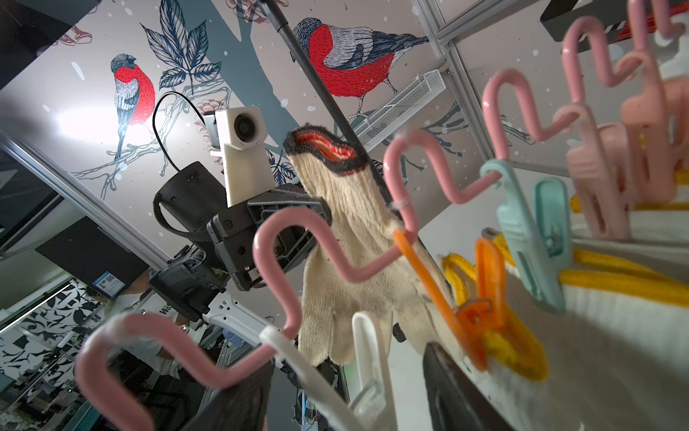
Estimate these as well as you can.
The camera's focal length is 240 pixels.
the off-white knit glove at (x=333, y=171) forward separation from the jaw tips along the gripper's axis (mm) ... 78
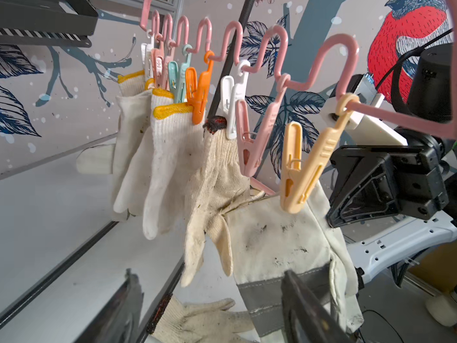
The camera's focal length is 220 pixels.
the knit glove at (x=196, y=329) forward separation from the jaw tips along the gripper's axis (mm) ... 161
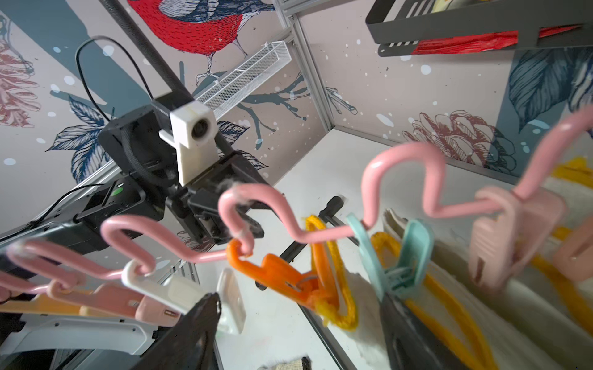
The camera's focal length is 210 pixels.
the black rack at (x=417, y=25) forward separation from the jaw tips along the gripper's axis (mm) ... 272
